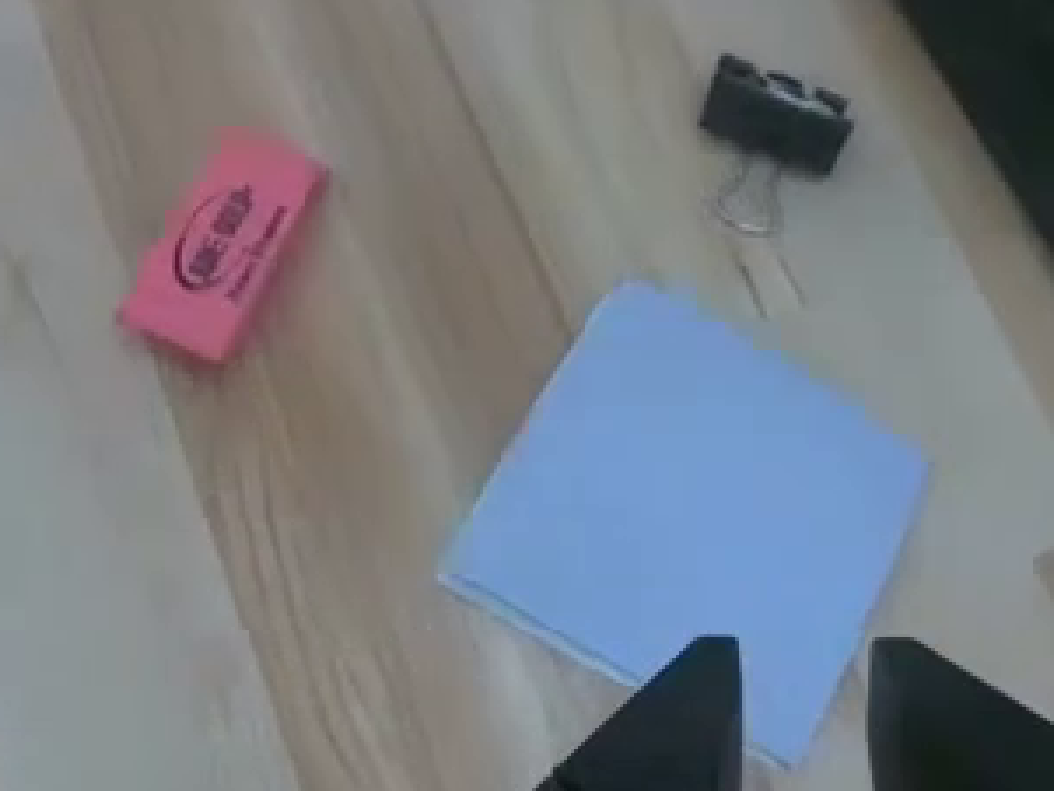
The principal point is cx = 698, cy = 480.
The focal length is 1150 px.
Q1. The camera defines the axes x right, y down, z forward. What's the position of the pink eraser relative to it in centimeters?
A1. [-9.1, -4.3, 21.5]

